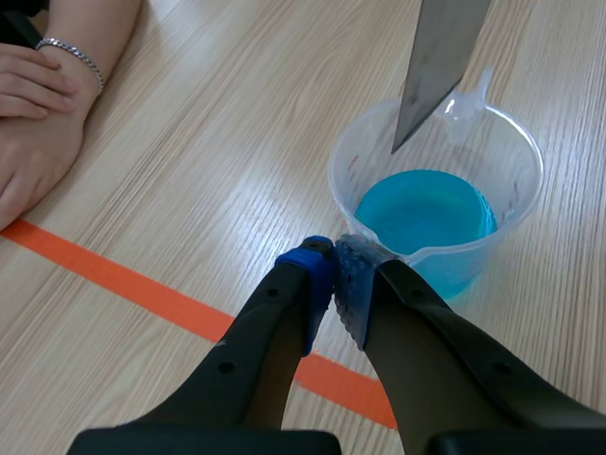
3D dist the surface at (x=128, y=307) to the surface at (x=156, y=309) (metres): 0.023
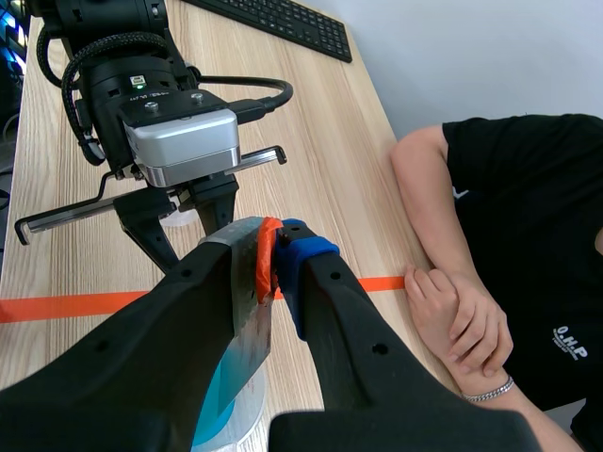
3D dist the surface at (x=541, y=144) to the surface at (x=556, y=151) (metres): 0.022
